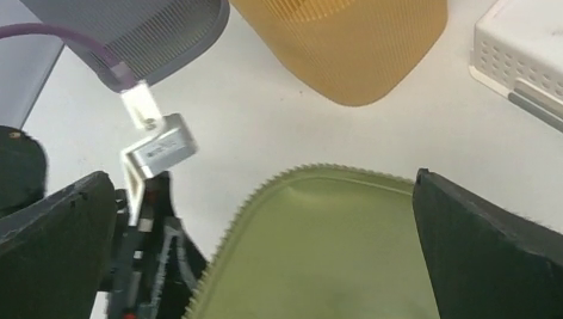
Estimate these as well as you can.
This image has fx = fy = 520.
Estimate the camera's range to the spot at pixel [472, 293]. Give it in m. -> ~0.113 m
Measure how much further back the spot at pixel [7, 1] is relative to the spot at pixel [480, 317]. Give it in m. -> ~0.772 m
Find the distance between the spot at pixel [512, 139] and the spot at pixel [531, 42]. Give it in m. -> ~0.108 m
